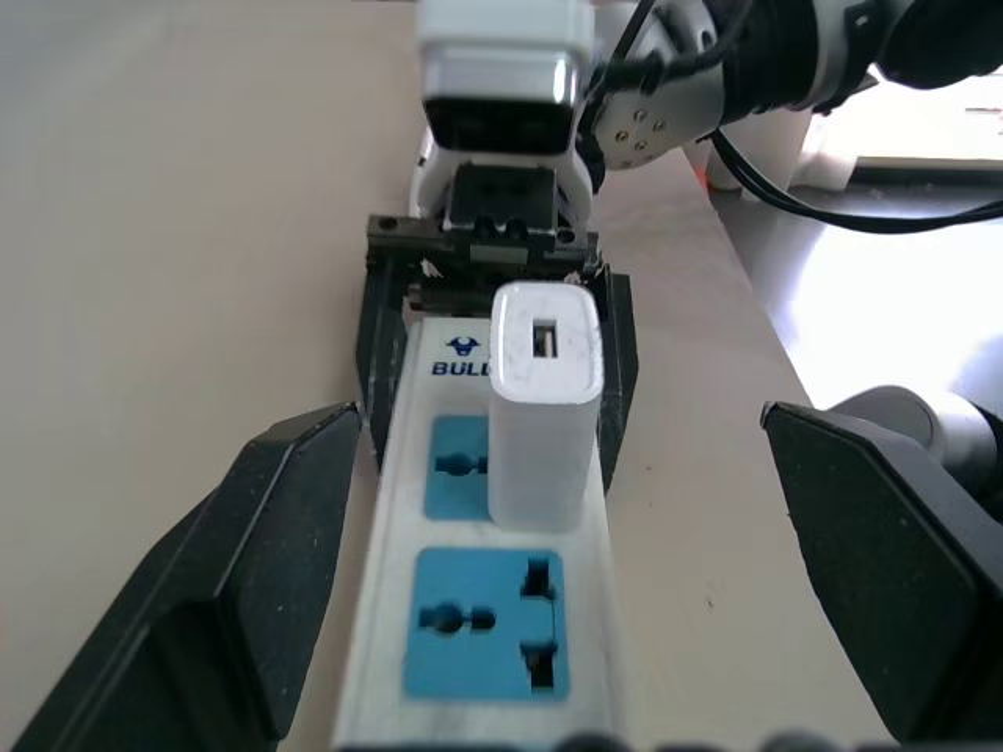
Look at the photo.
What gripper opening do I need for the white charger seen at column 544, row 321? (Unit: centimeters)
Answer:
Around 2.1 centimeters, I'd say.
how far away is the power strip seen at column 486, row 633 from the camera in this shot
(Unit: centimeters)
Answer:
Looks like 12.7 centimeters.
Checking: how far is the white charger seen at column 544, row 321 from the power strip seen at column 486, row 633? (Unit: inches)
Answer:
Around 2.6 inches.
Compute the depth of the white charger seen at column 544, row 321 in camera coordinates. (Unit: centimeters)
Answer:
That's 13.1 centimeters.
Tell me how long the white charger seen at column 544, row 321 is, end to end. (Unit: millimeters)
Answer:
It's about 56 millimeters long.
